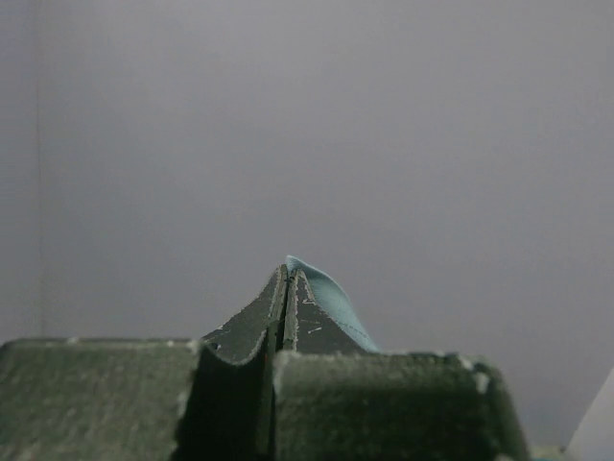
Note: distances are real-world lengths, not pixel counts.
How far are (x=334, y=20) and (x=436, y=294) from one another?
507 millimetres

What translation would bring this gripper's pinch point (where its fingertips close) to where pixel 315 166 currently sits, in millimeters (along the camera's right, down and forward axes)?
(21, -124, 457)

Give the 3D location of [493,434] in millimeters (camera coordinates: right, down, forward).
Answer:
(15, 16, 29)

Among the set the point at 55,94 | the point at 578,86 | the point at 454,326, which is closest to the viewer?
the point at 55,94

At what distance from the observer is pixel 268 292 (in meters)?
0.11

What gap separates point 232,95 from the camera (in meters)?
0.56

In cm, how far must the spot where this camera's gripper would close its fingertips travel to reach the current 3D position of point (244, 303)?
55.2

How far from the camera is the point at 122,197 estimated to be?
59.1 cm

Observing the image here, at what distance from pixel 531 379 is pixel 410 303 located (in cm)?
38.4

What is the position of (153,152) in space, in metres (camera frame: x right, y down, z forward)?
(-0.233, -0.124, 0.575)

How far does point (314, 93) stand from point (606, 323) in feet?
2.56

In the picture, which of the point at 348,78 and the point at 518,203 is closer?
the point at 348,78

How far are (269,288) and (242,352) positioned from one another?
0.156ft

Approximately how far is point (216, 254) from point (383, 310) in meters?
0.33

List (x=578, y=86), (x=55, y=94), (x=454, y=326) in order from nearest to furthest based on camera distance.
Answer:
(x=55, y=94), (x=578, y=86), (x=454, y=326)

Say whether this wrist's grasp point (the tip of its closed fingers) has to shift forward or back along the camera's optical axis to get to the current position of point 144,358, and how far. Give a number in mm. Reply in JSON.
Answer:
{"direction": "back", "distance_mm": 116}

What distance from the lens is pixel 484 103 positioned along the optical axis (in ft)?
1.98

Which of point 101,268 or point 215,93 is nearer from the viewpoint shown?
point 215,93

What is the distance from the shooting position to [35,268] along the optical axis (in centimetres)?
59.4

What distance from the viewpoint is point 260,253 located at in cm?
64.8

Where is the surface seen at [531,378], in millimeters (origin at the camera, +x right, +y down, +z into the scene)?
(507, 328, 836)

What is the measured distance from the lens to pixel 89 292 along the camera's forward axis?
64.0 centimetres

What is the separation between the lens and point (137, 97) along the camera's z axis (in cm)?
54.8

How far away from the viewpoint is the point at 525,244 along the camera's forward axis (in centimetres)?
70.1

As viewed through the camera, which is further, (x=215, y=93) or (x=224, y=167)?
(x=224, y=167)

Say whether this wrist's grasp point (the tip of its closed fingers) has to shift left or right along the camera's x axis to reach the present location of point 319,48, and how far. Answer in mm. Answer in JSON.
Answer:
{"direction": "right", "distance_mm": 27}

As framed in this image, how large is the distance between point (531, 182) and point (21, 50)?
0.80 meters
